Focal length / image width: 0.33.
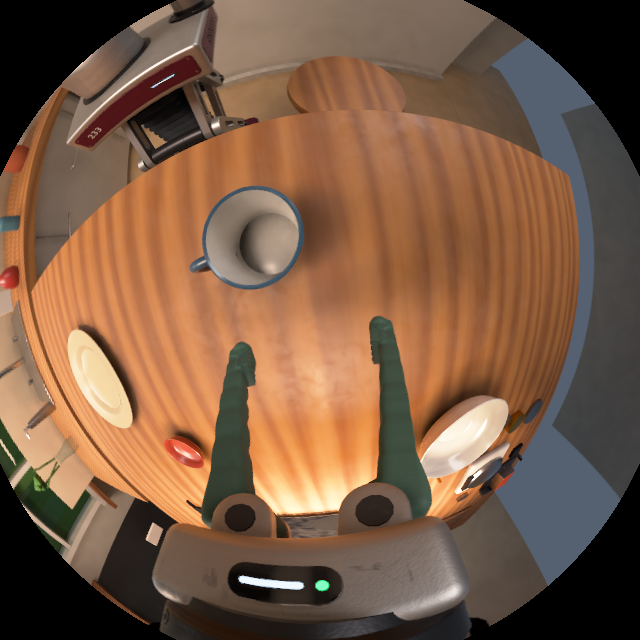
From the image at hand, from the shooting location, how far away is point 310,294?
27.0 centimetres

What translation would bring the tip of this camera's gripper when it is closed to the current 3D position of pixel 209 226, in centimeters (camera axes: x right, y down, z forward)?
(-8.9, -10.0, -1.7)

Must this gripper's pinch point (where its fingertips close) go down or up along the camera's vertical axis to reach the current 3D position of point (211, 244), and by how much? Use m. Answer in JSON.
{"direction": "up", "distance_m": 0.088}

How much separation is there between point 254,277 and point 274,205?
8.0cm

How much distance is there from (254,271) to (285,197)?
119mm

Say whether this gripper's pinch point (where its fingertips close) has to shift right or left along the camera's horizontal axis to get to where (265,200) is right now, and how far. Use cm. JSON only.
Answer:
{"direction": "left", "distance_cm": 4.5}

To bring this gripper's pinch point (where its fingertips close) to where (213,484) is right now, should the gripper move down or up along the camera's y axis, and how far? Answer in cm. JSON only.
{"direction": "down", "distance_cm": 3.5}

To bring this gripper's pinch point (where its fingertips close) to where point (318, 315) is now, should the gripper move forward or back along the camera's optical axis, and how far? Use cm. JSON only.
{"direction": "forward", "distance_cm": 10.6}

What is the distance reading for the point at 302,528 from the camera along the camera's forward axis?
1.575 ft

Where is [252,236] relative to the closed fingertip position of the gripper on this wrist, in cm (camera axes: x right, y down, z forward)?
(-7.6, -12.2, 6.7)

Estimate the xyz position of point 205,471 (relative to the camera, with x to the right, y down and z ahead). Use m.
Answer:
(-0.289, 0.382, 0.381)

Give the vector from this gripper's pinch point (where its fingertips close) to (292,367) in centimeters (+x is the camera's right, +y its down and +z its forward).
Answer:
(-3.2, 5.0, 12.7)

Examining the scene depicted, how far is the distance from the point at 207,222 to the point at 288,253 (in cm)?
11.4

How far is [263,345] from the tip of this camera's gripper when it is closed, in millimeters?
137

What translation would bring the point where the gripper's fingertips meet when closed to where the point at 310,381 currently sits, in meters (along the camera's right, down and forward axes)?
(-0.007, 0.074, 0.135)

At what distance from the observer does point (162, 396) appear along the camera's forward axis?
0.31 m

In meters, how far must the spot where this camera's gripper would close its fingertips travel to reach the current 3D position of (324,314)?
0.11

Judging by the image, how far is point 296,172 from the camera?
0.22 metres

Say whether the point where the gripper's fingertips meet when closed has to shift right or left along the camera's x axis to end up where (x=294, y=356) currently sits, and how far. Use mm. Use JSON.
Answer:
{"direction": "left", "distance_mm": 28}

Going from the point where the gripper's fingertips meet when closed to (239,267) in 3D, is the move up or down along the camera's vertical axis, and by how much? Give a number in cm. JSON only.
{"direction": "up", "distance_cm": 7.7}
